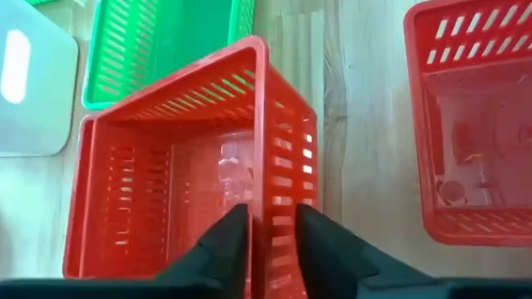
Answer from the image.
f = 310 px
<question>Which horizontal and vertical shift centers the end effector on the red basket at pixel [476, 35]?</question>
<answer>right by 11.9 cm, up by 6.7 cm</answer>
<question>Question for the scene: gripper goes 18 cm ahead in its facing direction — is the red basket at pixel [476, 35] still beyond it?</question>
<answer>no</answer>
